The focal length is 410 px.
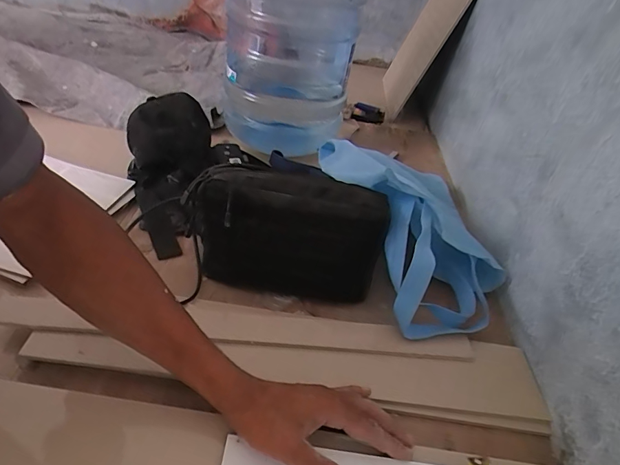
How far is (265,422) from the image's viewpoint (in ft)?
1.215

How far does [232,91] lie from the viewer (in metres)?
0.803

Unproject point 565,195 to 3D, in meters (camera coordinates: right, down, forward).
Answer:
(0.318, -0.047, 0.527)

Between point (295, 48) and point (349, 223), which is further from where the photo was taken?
point (295, 48)

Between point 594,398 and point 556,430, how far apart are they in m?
0.073

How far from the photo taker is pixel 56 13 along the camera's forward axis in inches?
53.14

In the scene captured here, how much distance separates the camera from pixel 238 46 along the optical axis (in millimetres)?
764

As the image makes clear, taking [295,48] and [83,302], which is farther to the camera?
[295,48]

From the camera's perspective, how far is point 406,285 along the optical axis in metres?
0.510

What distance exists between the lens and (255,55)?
0.731 meters

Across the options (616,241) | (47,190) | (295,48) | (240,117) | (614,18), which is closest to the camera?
(47,190)

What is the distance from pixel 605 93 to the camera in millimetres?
493

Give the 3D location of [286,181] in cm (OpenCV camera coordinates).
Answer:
(-3.0, -6.5, 52.2)

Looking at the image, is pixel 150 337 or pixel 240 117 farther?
pixel 240 117

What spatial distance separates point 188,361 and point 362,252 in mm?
243

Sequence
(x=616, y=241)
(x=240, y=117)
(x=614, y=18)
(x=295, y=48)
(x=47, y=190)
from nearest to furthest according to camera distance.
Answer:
1. (x=47, y=190)
2. (x=616, y=241)
3. (x=614, y=18)
4. (x=295, y=48)
5. (x=240, y=117)

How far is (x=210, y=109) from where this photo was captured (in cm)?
87.5

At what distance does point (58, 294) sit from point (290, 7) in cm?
57.7

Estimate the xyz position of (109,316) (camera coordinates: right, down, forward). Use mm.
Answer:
(-180, 75, 360)

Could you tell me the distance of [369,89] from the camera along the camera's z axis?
1395 millimetres

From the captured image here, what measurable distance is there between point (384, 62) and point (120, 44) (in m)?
0.871

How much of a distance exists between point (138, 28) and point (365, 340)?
1375 millimetres

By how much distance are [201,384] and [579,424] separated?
1.271 ft
